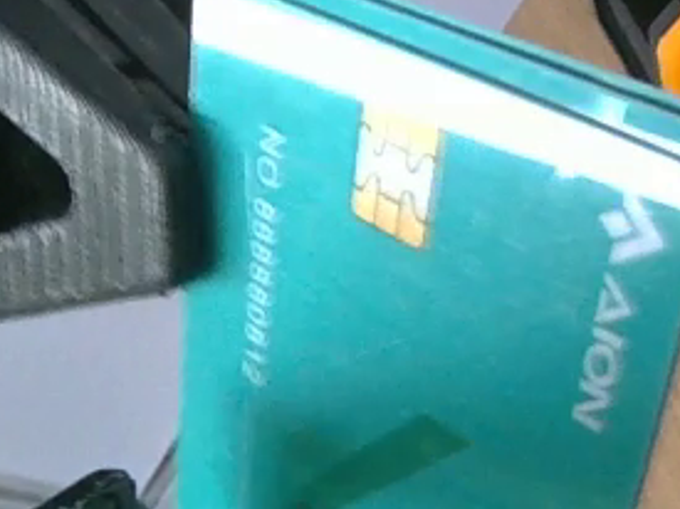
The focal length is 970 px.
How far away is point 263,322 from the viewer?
95 mm

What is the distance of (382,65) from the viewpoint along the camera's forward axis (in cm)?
7.7

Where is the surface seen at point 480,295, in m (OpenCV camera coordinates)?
(0.011, 0.003, 0.077)

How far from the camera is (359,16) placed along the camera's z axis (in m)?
0.079

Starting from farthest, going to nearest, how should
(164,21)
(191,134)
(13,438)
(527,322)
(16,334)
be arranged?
(13,438), (16,334), (164,21), (191,134), (527,322)

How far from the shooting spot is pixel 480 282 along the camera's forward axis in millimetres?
77

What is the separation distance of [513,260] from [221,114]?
0.107 feet

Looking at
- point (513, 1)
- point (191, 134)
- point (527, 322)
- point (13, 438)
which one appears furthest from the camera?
point (13, 438)

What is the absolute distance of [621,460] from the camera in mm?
74

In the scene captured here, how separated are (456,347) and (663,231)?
0.022m

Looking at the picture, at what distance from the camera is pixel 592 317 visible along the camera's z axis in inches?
2.81

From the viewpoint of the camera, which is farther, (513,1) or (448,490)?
(513,1)

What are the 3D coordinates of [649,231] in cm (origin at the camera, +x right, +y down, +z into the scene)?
(2.2, -0.2, 6.5)

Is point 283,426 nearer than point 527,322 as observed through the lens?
No

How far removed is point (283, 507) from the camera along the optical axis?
0.103 meters

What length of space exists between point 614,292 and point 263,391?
41 mm

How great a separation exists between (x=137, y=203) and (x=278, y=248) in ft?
0.054

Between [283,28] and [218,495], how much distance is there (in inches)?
2.06

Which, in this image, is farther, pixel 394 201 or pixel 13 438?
pixel 13 438

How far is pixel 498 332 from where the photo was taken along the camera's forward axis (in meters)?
0.077

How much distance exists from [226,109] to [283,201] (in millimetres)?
10

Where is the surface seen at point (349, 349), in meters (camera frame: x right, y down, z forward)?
(0.001, 0.008, 0.089)

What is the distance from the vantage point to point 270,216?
0.298 ft
